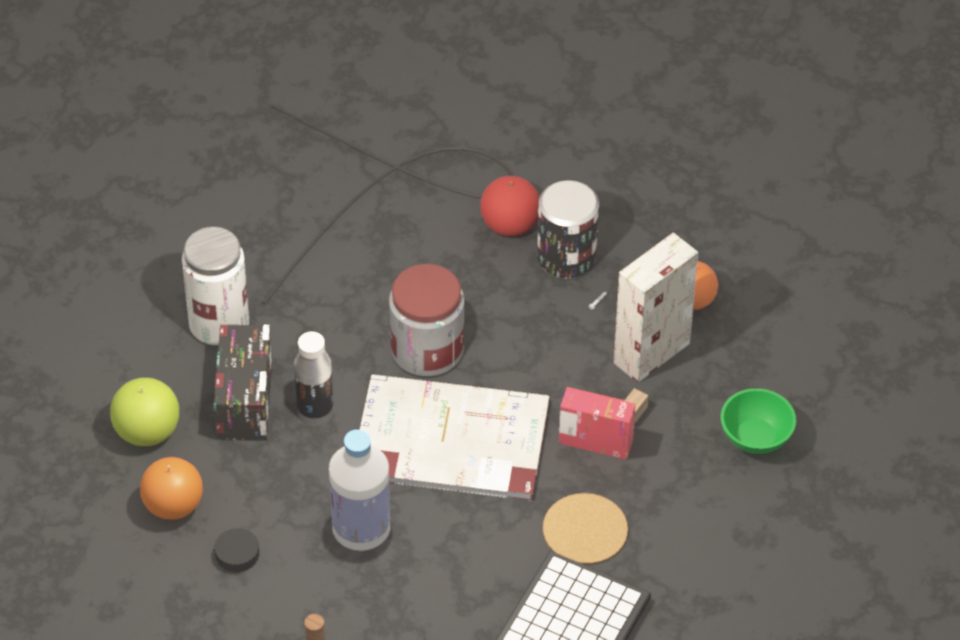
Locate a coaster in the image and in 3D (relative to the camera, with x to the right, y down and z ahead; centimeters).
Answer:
[585, 528], at (12.4, 24.4, 358.6)

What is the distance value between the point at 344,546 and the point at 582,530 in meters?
0.279

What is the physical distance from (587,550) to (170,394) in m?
0.529

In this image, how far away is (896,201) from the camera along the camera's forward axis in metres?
3.914

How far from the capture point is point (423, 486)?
11.899 feet

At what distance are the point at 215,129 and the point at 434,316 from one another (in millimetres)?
512

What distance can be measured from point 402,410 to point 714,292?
41.9 cm

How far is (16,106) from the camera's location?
4.009 meters

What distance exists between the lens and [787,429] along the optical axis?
366.1 cm

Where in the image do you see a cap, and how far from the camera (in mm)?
(237, 550), 3549 mm

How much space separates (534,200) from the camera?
3835mm

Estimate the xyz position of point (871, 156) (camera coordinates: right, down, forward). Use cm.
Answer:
(50.7, -21.2, 396.2)

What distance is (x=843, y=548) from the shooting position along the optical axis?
3575 mm

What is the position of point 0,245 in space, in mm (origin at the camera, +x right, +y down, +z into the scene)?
(-605, -94, 3859)

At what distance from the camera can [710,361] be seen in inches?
147.59

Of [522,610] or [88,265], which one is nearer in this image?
[522,610]

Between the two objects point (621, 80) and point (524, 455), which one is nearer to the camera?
point (524, 455)

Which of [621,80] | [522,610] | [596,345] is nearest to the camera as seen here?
[522,610]

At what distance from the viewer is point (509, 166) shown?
155.42 inches
